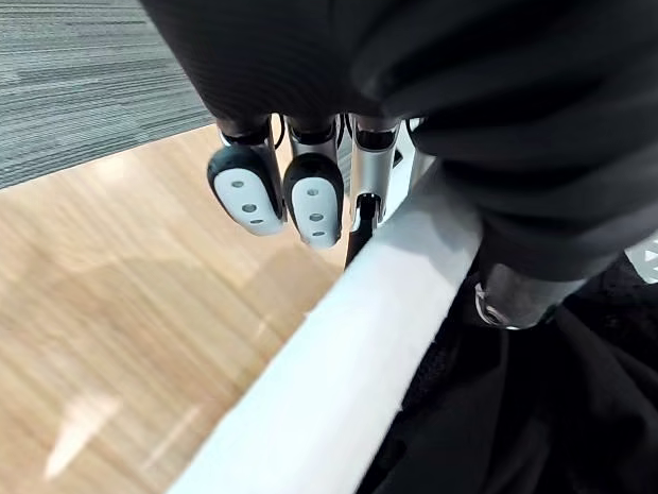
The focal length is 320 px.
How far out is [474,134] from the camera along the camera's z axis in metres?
0.056

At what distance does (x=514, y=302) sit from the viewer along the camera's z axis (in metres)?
0.083

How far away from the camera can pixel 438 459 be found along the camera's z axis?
4.39 inches

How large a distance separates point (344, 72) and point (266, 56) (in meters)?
0.015

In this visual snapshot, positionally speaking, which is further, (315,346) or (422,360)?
(422,360)

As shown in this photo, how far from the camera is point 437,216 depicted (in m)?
0.076

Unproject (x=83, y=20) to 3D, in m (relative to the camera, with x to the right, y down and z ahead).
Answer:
(-0.590, -0.543, 0.796)

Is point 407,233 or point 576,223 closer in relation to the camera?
point 576,223

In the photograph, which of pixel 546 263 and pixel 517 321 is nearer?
pixel 546 263

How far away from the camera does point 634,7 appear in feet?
0.124

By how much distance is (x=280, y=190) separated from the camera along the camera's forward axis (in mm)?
122

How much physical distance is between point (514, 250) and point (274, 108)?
0.062 metres

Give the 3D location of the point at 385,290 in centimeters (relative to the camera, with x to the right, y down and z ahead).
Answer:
(1.2, 0.9, 6.8)

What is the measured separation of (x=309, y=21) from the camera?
59mm

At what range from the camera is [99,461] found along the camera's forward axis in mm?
129

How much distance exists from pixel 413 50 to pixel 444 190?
35 millimetres

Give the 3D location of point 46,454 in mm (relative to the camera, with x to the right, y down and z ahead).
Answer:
(-105, 77, 119)

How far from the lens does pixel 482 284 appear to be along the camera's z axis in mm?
88

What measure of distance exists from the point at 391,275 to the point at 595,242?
1.47 inches

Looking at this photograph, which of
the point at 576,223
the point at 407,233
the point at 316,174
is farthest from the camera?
the point at 316,174

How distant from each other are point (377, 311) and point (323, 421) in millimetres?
23

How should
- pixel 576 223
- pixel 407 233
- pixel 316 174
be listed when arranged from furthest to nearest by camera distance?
pixel 316 174
pixel 407 233
pixel 576 223

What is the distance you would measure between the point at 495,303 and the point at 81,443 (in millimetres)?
161
